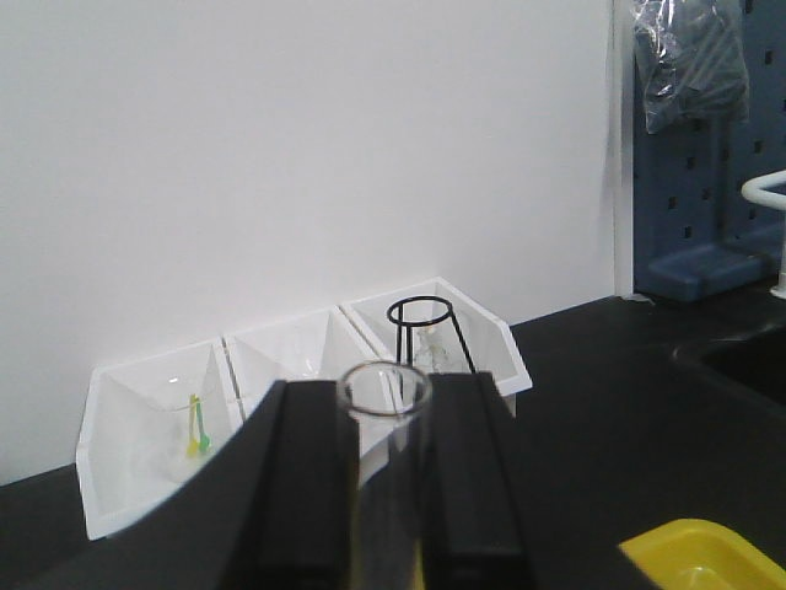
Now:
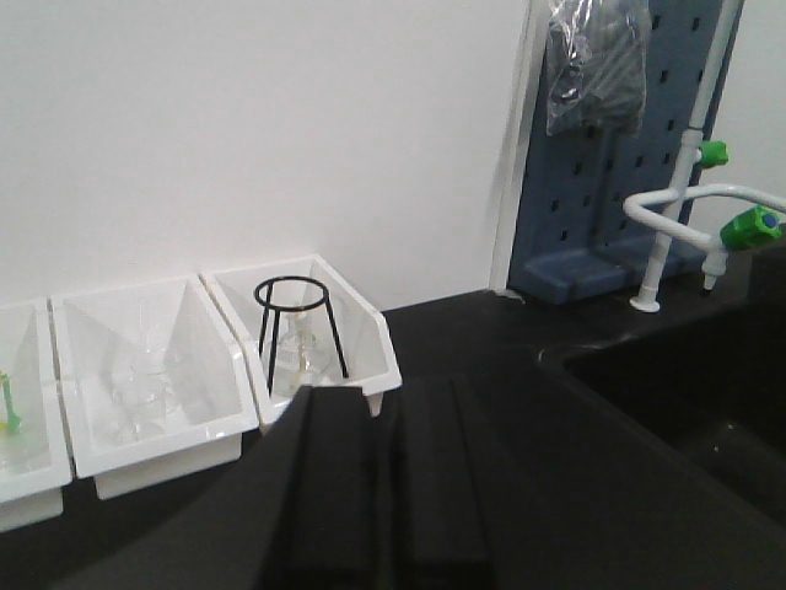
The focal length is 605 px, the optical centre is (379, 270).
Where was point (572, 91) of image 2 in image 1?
[667, 87]
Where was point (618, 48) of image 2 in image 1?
[709, 39]
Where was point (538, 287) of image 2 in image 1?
[666, 286]
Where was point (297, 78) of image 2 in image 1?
[403, 122]
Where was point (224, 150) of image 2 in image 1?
[348, 195]
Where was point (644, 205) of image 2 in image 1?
[765, 188]
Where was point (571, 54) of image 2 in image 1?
[660, 53]
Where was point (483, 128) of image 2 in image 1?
[583, 139]
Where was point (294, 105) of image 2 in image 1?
[403, 146]
